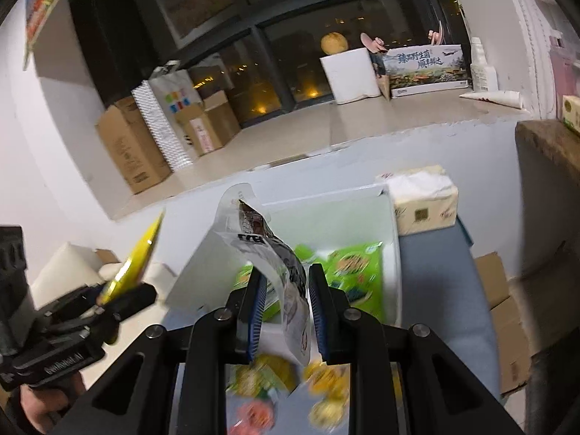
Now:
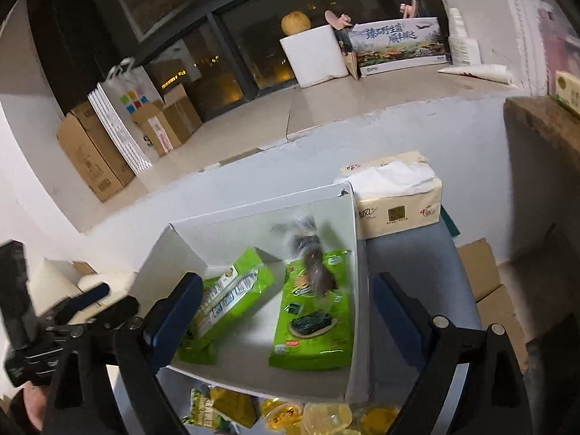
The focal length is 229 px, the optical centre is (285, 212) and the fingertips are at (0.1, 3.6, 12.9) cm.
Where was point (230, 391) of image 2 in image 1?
[274, 359]
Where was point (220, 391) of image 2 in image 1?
[264, 359]
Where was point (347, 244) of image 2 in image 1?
[382, 237]
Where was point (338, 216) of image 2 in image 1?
[376, 212]
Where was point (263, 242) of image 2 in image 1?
[309, 231]
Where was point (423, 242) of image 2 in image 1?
[442, 241]
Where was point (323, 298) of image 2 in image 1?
[360, 277]
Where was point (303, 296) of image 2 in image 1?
[343, 276]
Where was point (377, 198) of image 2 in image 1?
[407, 200]
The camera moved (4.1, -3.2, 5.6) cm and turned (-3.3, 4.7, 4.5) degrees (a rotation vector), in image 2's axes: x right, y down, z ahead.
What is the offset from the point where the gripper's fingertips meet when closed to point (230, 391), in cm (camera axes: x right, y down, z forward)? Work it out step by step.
Same point in image 1: (274, 359)
Lens distortion: too large to triangulate
Depth by eye ≈ 18.6 cm
Right of the camera ≈ -6.0 cm
Down from the camera ≈ 19.4 cm
From the fingertips = (right, down, depth) − fingertips = (-6.0, 19.4, 18.6) − (0.1, 3.6, 12.9) = (-6.1, 15.8, 5.7) cm
Would the fingertips close on that exact spot? no
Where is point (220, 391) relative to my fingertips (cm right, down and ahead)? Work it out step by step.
Same point in image 1: (264, 359)
Lens distortion: too large to triangulate
Depth by eye ≈ 18.5 cm
Right of the camera ≈ -7.1 cm
Down from the camera ≈ 19.5 cm
From the fingertips = (right, down, depth) − fingertips = (-7.1, 19.5, 18.5) − (0.1, 3.6, 12.9) = (-7.2, 15.9, 5.6) cm
Would the fingertips close on that exact spot? no
